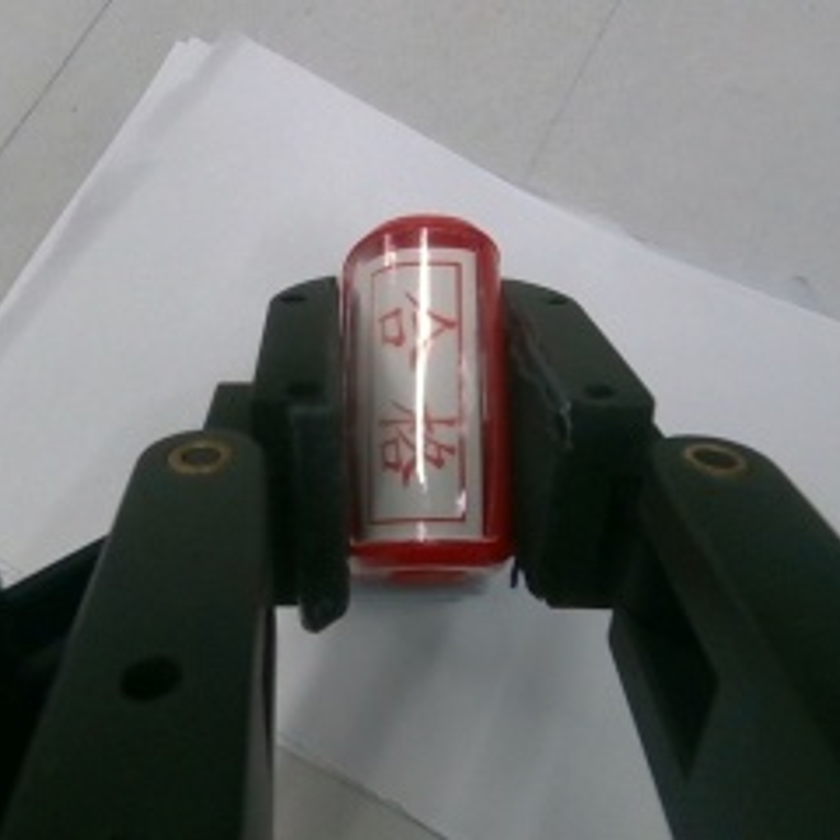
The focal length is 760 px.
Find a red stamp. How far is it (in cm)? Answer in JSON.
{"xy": [421, 397], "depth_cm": 10.1}
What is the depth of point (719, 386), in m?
0.133
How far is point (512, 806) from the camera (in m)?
0.117
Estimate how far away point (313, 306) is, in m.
0.106
